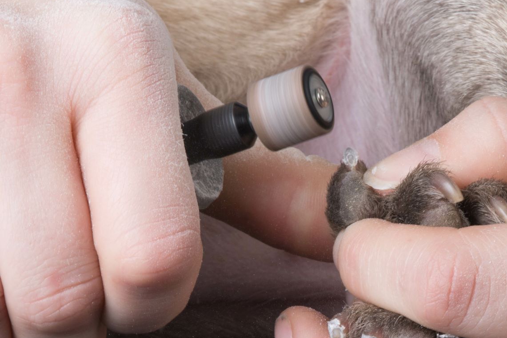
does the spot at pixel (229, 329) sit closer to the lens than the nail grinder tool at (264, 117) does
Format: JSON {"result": false}
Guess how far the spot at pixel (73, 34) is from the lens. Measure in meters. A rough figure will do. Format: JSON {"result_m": 0.19}
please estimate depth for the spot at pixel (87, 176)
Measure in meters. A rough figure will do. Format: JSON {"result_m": 0.19}
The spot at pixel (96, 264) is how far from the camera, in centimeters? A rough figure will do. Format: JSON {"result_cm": 19}
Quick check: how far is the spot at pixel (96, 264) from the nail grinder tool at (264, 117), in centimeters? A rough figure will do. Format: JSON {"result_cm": 4}
